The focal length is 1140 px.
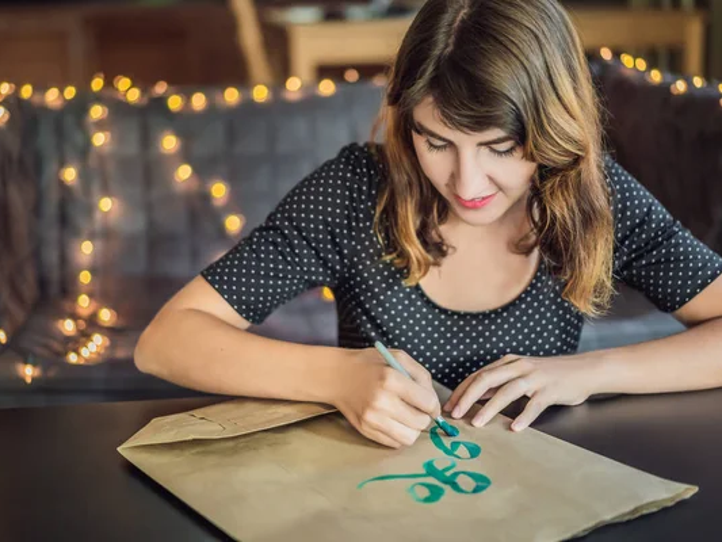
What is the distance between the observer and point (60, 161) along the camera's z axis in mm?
2350

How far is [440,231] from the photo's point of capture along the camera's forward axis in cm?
145

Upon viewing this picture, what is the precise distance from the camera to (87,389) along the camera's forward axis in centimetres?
204

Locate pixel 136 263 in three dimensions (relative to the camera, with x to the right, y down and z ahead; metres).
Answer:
(-0.47, -0.02, 2.38)

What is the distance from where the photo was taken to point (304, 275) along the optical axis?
1413mm

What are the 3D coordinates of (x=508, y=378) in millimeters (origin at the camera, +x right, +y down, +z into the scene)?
(147, 107, 1133)

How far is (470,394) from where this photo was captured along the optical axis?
3.60 ft

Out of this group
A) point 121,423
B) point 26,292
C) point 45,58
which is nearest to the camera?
point 121,423

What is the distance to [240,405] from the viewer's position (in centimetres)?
112

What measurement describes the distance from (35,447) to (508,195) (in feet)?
1.89

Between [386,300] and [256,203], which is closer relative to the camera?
[386,300]

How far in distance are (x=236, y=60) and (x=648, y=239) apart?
3743mm

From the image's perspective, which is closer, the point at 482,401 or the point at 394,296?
the point at 482,401

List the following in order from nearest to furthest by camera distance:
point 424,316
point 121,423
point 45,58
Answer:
1. point 121,423
2. point 424,316
3. point 45,58

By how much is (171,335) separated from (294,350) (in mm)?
169

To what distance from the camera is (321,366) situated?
45.2 inches

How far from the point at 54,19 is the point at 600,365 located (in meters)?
4.11

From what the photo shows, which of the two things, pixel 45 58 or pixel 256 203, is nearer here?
pixel 256 203

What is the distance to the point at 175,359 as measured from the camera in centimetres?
126

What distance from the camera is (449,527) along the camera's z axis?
0.85 metres

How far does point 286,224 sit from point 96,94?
115 centimetres

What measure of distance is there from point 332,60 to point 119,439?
249cm

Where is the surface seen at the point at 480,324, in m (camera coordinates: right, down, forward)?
(0.15, 0.07, 1.40)
